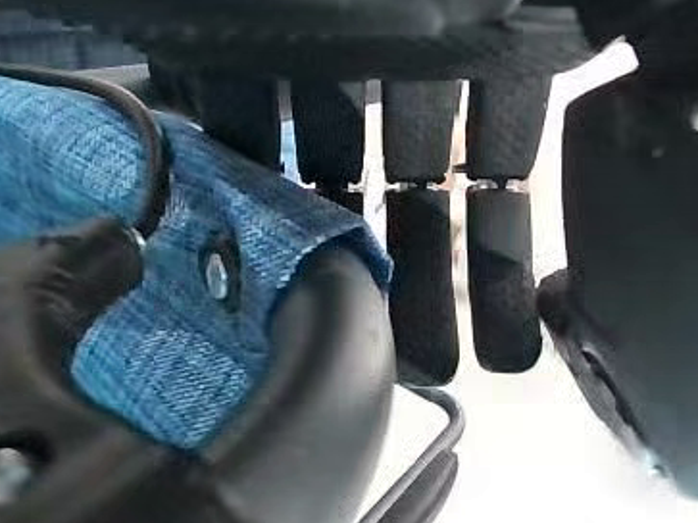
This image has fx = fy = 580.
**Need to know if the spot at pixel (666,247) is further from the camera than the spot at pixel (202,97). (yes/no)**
no

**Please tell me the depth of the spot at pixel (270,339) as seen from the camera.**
0.074m

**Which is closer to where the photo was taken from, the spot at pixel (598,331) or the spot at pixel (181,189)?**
the spot at pixel (598,331)

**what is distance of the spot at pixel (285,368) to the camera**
0.065m

